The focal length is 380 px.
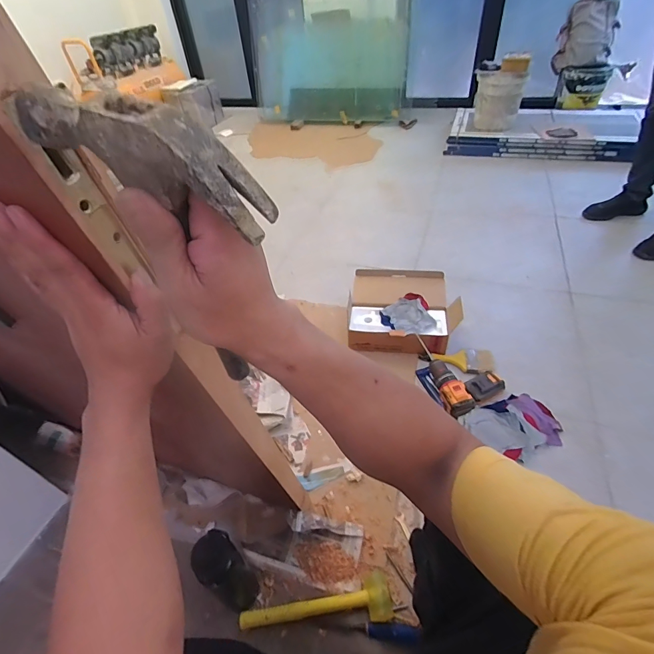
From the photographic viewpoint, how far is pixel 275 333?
9.82 inches

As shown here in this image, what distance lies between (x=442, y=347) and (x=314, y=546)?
0.70 metres

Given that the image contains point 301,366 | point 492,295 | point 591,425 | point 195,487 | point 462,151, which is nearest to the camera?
point 301,366

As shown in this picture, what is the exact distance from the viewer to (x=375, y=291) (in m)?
1.40

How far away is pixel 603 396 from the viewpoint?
1.14m

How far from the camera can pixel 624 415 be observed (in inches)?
42.35

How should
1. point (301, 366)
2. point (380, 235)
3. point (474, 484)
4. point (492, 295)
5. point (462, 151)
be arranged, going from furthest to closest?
point (462, 151), point (380, 235), point (492, 295), point (474, 484), point (301, 366)

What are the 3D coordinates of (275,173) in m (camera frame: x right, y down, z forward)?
(-0.324, -0.976, 2.391)

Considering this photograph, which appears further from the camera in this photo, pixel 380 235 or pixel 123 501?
pixel 380 235

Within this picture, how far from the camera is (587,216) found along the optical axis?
5.744ft

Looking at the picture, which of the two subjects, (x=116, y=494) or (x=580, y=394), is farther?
(x=580, y=394)

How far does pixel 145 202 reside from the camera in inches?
7.58

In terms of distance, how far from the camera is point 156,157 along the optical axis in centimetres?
17.0

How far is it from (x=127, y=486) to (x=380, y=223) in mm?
1950

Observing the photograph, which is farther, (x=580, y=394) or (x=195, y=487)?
(x=580, y=394)

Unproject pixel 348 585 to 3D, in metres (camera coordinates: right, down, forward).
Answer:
(0.046, 0.568, 0.827)

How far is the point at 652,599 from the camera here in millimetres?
195

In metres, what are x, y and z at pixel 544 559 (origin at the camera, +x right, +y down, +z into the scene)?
(0.141, 0.151, 0.245)

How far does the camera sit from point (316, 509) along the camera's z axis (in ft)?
3.11

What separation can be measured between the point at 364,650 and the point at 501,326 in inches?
41.40

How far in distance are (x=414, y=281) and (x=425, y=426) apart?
42.97 inches

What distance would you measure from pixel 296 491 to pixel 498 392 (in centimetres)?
65.8

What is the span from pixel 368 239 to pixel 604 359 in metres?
1.11
